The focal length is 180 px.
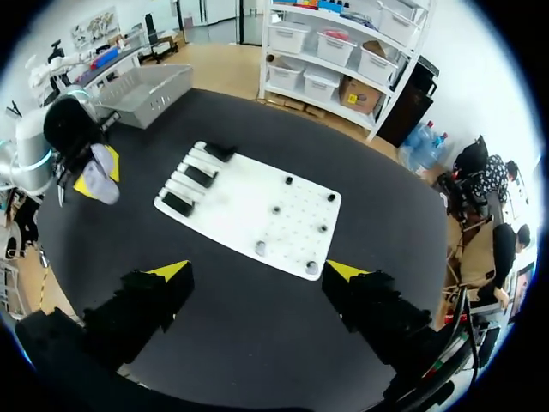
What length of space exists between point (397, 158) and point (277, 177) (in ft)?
5.668

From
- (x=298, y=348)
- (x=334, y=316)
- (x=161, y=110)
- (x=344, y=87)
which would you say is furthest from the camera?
(x=344, y=87)

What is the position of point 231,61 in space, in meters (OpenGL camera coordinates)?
(-0.482, 2.046, -2.063)

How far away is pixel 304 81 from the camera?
1422 mm

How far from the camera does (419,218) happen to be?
0.989 feet

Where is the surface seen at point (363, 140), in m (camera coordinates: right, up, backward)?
(0.928, 0.562, -1.451)

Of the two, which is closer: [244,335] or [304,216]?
[244,335]

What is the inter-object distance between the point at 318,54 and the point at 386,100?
2.357 ft

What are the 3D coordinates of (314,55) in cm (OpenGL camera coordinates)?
(39.8, 114.5, -105.2)

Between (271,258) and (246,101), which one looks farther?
(246,101)

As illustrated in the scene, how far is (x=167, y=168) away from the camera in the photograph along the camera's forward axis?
31.9 cm

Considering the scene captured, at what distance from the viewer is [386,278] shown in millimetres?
66

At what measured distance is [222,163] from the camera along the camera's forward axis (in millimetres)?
320

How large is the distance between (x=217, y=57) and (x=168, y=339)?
10.660ft

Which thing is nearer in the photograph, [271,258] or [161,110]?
[271,258]

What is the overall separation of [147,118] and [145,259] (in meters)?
0.342

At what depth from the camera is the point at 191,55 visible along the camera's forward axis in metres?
2.254

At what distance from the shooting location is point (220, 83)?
5.715 feet

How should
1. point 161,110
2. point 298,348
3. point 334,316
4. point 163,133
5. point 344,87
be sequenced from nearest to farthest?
point 298,348 → point 334,316 → point 163,133 → point 161,110 → point 344,87

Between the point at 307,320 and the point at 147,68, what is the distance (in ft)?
2.791

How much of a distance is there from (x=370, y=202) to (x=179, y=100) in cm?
54.4

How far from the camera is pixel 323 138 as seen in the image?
0.374 m

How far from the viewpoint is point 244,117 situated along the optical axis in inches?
15.44
